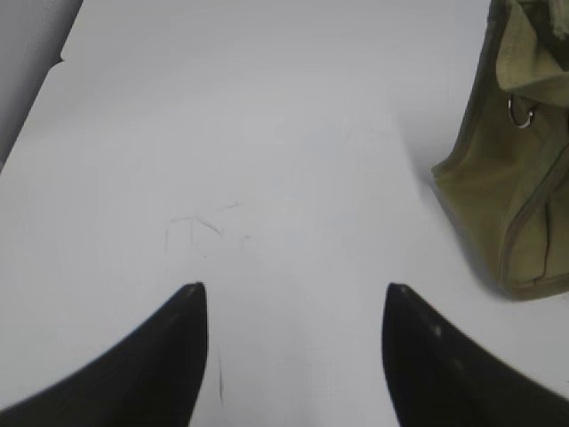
farther of pixel (438, 26) and pixel (235, 301): pixel (438, 26)
pixel (421, 313) vs pixel (82, 125) farther: pixel (82, 125)
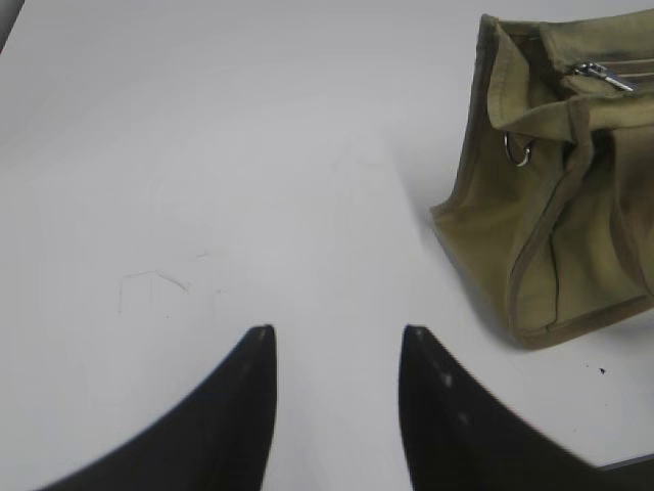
farther of pixel (605, 56) and pixel (394, 113): pixel (394, 113)
pixel (452, 132) vs pixel (375, 259) farther: pixel (452, 132)
